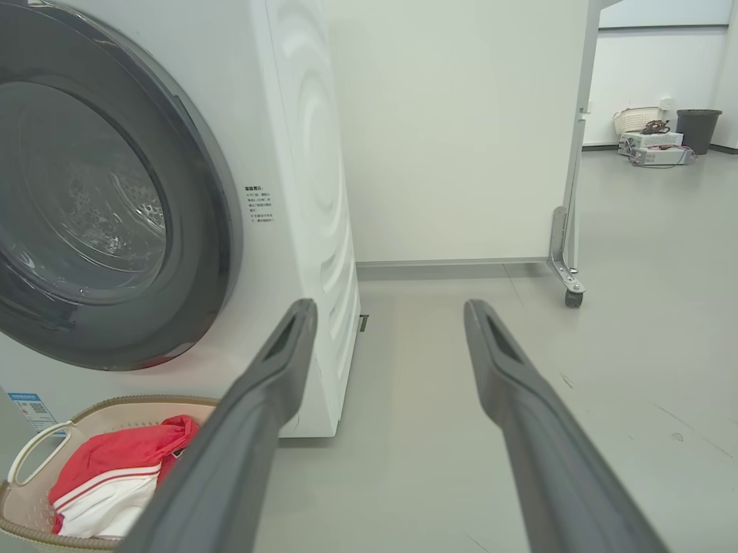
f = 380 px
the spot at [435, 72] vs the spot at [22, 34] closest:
The spot at [22, 34]
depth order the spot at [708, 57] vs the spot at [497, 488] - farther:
The spot at [708, 57]
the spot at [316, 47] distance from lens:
68.3 centimeters
